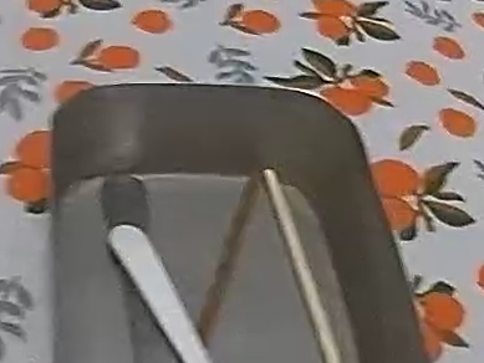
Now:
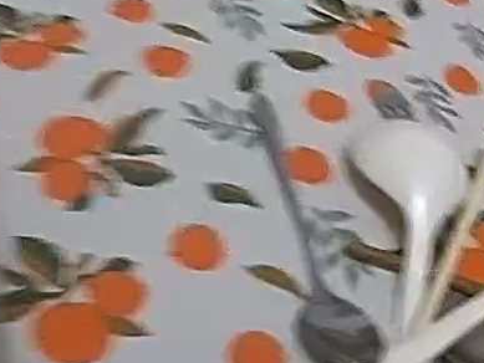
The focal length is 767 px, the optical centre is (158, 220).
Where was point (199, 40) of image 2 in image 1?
[478, 107]
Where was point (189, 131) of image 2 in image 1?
[482, 184]
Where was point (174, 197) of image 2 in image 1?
[477, 238]
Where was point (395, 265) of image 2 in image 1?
out of view
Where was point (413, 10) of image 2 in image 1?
out of view
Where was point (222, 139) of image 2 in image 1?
out of view
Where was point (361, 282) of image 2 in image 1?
out of view
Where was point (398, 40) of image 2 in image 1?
out of view
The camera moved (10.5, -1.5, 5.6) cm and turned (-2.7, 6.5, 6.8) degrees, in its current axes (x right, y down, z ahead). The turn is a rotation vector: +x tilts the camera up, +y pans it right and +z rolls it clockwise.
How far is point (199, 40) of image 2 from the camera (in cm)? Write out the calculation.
Same point in image 1: (478, 107)
Lens distortion: too large to triangulate
Estimated depth ≈ 36.1 cm
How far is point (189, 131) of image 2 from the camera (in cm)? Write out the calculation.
Same point in image 1: (482, 184)
Lens distortion: too large to triangulate
Estimated depth ≈ 32.4 cm
